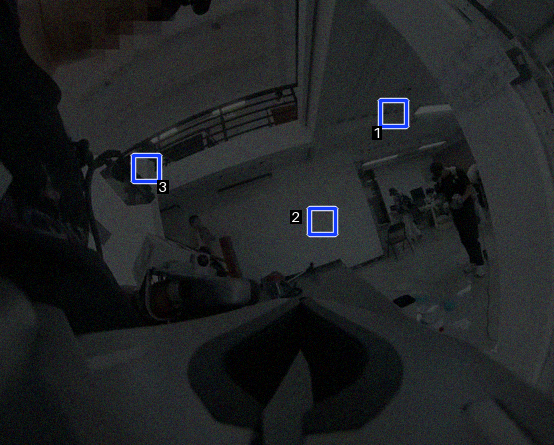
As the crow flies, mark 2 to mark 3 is 3.38 meters.
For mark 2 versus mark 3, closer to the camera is mark 3.
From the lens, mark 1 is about 2.63 meters away.
